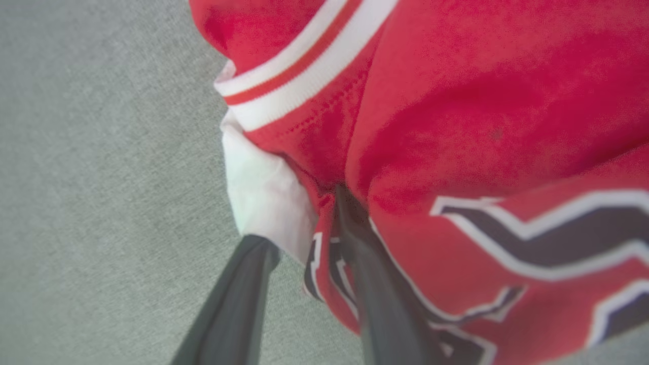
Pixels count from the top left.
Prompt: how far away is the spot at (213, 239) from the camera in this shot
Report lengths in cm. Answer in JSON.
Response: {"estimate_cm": 12.0}

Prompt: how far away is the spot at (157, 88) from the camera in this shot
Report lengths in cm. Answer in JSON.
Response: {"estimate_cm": 11.4}

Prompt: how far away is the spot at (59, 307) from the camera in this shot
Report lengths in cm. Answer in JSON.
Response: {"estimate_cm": 14.1}

